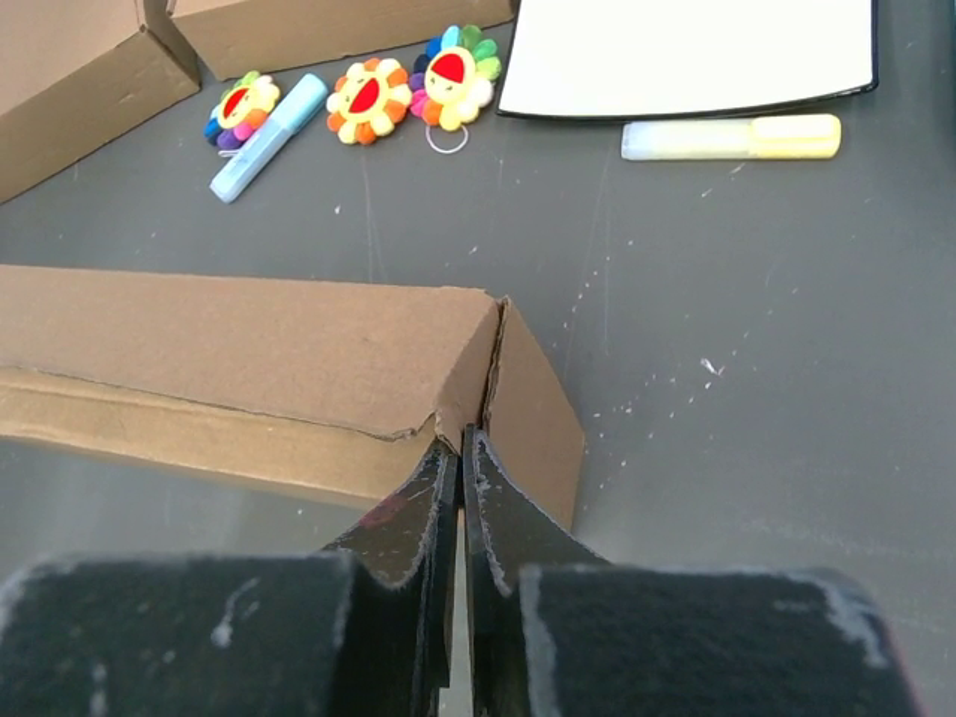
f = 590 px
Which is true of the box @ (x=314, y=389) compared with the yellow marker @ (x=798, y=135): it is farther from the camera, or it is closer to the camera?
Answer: Closer
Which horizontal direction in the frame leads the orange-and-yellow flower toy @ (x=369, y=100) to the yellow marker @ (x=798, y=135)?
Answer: Right
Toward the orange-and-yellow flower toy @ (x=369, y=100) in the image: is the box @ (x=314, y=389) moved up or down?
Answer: Up
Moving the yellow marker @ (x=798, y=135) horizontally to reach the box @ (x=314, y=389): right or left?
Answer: Left
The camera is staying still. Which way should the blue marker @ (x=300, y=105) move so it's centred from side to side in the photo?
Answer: Right
